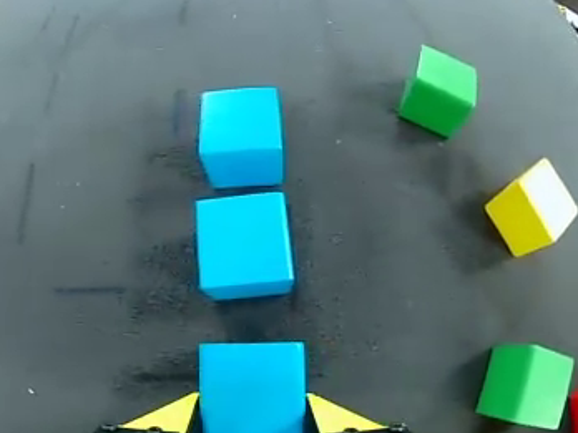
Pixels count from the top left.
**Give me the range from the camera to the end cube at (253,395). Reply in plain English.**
Roughly 9.2 cm from the viewpoint.

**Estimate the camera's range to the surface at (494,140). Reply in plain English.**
The depth is 16.9 cm.

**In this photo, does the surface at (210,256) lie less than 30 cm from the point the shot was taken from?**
yes

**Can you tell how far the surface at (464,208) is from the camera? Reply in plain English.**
I'd estimate 15.3 cm.

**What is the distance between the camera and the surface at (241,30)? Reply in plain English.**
About 18.8 cm from the camera.

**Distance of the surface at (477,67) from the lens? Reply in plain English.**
19.1 cm or so.

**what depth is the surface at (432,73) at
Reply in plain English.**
It's about 14.3 cm away.

